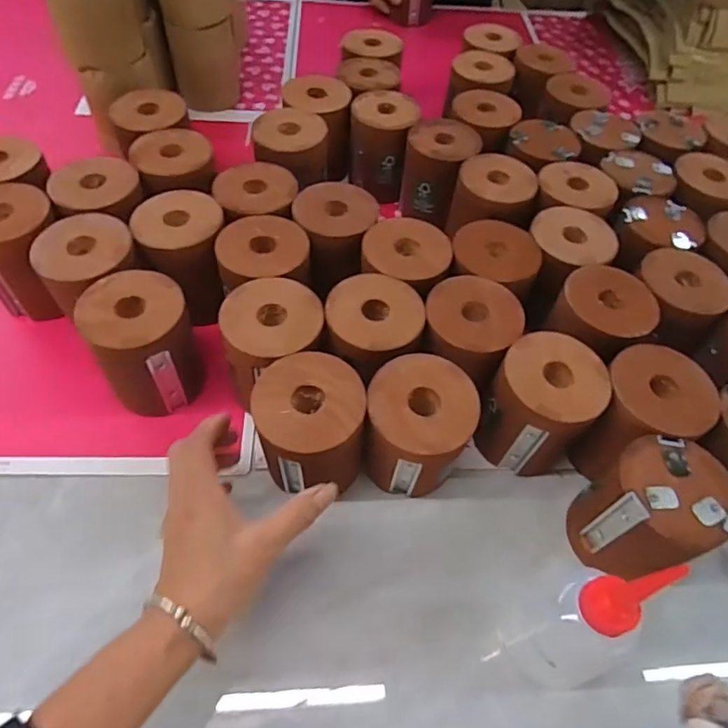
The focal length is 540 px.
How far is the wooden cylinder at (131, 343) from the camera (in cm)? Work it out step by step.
Opposite edges: (108, 275), (185, 405)
True size ≈ 12.6 cm
Size in the image = √((185 − 108)² + (405 − 275)²) = 151 px
Distance = focal length × true size ÷ size in the image = 540 × 12.6 ÷ 151 = 45.1 cm
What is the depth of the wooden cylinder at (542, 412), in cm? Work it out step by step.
Opposite edges: (577, 340), (511, 471)
True size ≈ 11.8 cm
Size in the image = √((577 − 511)² + (471 − 340)²) = 147 px
Distance = focal length × true size ÷ size in the image = 540 × 11.8 ÷ 147 = 43.3 cm
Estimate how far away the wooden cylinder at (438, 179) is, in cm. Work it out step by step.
Opposite edges: (452, 119), (419, 219)
True size ≈ 11.8 cm
Size in the image = √((452 − 419)² + (219 − 119)²) = 105 px
Distance = focal length × true size ÷ size in the image = 540 × 11.8 ÷ 105 = 60.7 cm
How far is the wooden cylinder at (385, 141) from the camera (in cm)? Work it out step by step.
Opposite edges: (403, 93), (375, 199)
True size ≈ 12.9 cm
Size in the image = √((403 − 375)² + (199 − 93)²) = 110 px
Distance = focal length × true size ÷ size in the image = 540 × 12.9 ÷ 110 = 63.3 cm
